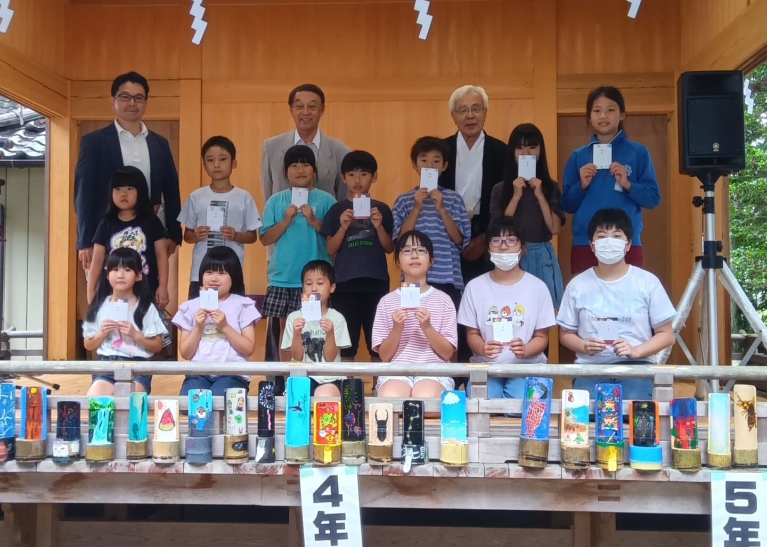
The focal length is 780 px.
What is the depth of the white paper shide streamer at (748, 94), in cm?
519.1
